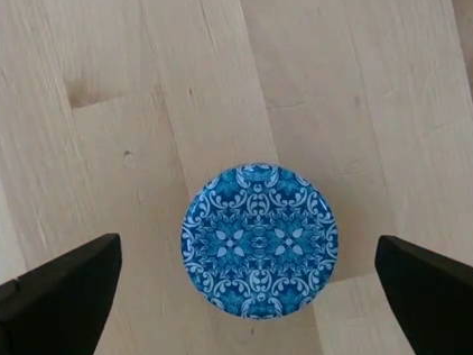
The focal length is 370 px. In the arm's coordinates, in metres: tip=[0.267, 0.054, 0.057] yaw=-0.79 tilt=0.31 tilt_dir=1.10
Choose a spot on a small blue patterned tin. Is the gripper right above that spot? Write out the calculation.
Small blue patterned tin: pixel (259, 240)
Where the gripper would land: (255, 234)
Offset right in the image ≈ 0.001 m
Offset up in the image ≈ -0.003 m
Image right, in the arm's axes = (cos(yaw), sin(yaw)) = (cos(-0.79), sin(-0.79)) = (0.704, -0.710)
Image up, in the arm's axes = (-sin(yaw), cos(yaw)) = (0.710, 0.704)
Move = offset right × image right + offset up × image up = 0.001 × (0.704, -0.710) + (-0.003) × (0.710, 0.704) = (-0.001, -0.003) m
Target = tip + move = (0.267, 0.054) + (-0.001, -0.003) = (0.266, 0.051) m
Length of the move = √((-0.001)² + (-0.003)²) = 0.003 m
Lined up (within 0.02 m)? 0.003 < 0.02, so yes
